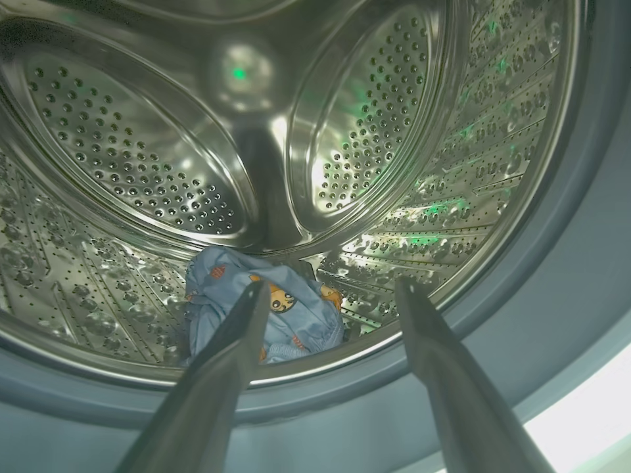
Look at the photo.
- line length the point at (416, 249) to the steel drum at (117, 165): 0.365 metres
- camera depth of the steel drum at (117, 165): 0.386 metres
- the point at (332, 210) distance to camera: 0.470 metres
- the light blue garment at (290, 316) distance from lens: 0.324 metres
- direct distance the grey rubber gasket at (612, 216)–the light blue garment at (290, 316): 0.265 metres
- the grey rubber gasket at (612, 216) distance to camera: 0.125 metres
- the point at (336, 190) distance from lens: 0.454 metres
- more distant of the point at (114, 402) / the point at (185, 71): The point at (185, 71)
